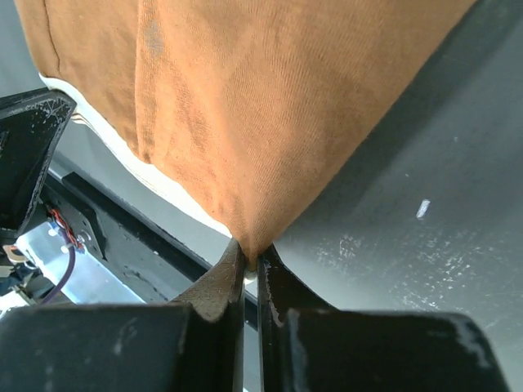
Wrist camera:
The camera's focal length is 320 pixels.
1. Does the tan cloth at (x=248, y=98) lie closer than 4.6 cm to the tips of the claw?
No
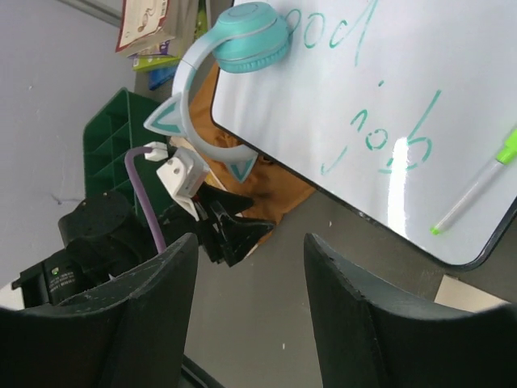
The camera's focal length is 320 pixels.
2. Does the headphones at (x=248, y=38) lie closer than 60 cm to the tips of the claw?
Yes
